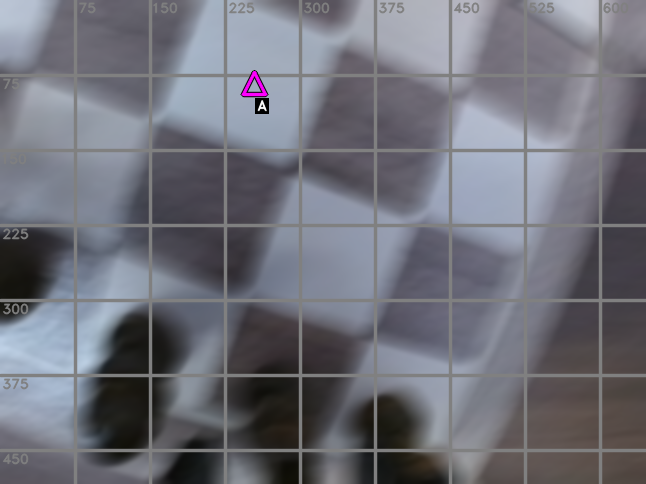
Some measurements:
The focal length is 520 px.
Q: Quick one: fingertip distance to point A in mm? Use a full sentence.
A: Measured at the fingertips, my distance to point A is 77 millimetres.
